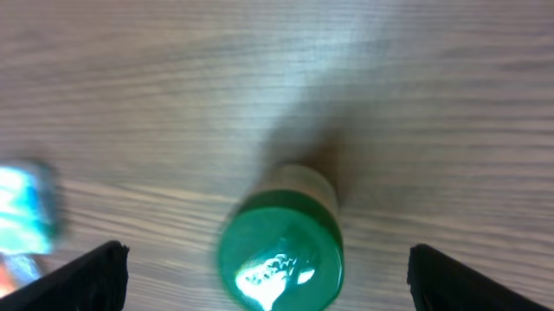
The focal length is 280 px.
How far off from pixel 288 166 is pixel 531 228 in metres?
0.176

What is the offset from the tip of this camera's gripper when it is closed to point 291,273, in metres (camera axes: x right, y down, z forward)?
(0.007, 0.017, 0.027)

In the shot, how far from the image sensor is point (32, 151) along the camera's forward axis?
0.251m

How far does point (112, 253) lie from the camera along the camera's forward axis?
86 mm

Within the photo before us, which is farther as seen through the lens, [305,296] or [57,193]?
[57,193]

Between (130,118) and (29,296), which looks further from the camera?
(130,118)

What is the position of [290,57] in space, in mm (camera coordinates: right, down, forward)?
(11, -69, 199)

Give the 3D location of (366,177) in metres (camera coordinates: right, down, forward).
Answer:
(0.068, 0.017, 0.207)

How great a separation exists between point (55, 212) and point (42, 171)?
1.56 inches

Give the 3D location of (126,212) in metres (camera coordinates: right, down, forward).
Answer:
(-0.131, 0.052, 0.248)

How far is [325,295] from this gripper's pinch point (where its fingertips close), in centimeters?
4.5

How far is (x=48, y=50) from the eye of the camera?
0.749ft

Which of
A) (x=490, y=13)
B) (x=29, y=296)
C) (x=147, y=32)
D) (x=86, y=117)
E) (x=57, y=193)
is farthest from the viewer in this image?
(x=57, y=193)

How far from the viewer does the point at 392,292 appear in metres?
0.221

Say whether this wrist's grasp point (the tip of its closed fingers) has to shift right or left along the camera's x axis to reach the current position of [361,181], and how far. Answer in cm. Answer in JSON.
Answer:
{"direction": "right", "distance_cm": 6.5}

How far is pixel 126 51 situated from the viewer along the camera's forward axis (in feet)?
0.713

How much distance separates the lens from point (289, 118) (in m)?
0.207

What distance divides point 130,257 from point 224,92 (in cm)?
17.8

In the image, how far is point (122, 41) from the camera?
0.216 meters

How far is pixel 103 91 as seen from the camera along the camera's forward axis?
0.228 m

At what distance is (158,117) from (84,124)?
7.0 cm

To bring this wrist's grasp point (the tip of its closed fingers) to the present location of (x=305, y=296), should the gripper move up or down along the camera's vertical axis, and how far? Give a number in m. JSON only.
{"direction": "down", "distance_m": 0.028}

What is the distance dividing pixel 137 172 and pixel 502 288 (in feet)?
0.796

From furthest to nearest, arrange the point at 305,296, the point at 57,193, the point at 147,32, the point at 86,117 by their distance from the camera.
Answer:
the point at 57,193 → the point at 86,117 → the point at 147,32 → the point at 305,296

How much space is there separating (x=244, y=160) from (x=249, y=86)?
0.184ft

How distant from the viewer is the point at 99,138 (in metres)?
0.237

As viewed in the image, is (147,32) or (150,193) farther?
(150,193)
